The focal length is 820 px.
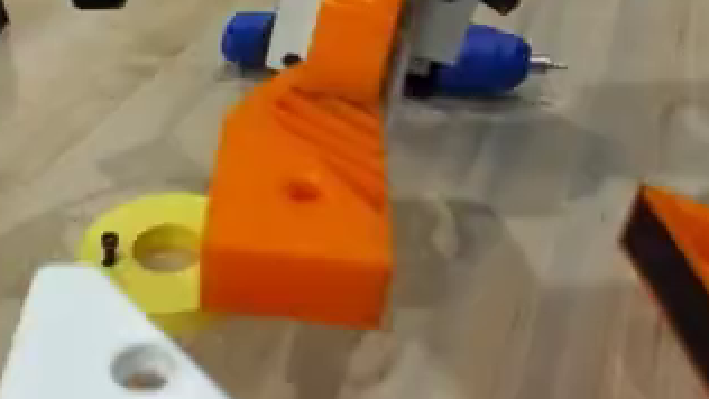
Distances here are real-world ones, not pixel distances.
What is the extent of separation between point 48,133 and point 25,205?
0.242ft

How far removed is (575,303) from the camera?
0.416 m

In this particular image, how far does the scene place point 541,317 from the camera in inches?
16.03

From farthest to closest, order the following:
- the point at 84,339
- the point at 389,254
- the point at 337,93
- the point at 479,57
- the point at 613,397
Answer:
the point at 479,57, the point at 613,397, the point at 337,93, the point at 389,254, the point at 84,339

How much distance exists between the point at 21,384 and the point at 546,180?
16.00 inches

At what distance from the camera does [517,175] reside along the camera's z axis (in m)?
0.496

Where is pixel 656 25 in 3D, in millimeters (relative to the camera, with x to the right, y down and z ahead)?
(231, -136, 665)

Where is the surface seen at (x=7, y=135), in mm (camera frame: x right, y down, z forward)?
(-220, -40, 495)

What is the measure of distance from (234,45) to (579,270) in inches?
10.68

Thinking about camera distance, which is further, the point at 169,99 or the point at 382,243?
the point at 169,99

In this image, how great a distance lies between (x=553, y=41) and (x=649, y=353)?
1.004ft

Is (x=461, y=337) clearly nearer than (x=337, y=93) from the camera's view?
No

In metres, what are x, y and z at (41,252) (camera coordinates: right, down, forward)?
(-0.164, 0.028, 0.414)

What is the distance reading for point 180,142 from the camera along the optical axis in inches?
19.71

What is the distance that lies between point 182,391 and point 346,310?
50mm

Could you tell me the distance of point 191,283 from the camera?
382 mm

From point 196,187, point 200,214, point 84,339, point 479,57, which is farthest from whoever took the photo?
point 479,57

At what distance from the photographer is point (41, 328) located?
133mm

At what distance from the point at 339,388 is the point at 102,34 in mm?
374

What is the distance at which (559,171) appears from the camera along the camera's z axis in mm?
503

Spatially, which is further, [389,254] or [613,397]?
[613,397]

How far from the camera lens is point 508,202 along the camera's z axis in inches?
18.72

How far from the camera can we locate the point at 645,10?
68.7 cm
